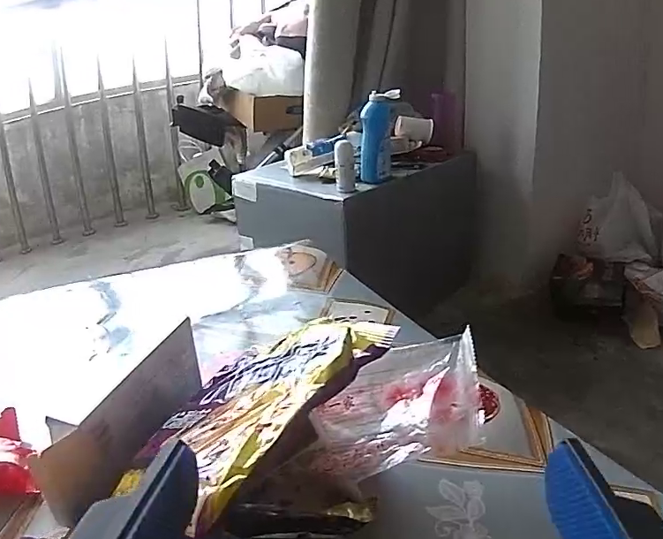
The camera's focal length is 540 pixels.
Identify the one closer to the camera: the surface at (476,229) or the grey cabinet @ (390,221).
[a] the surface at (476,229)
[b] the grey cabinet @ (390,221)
[b]
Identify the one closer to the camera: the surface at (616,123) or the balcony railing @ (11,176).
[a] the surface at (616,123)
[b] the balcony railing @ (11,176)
[a]
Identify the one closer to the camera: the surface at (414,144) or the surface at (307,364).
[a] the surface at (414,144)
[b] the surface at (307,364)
[b]
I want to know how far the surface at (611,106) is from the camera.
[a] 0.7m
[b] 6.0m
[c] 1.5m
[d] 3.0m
[c]
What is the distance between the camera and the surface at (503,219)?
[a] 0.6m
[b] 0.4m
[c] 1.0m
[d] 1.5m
[d]
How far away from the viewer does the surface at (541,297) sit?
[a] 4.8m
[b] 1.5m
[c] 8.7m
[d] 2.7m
[b]
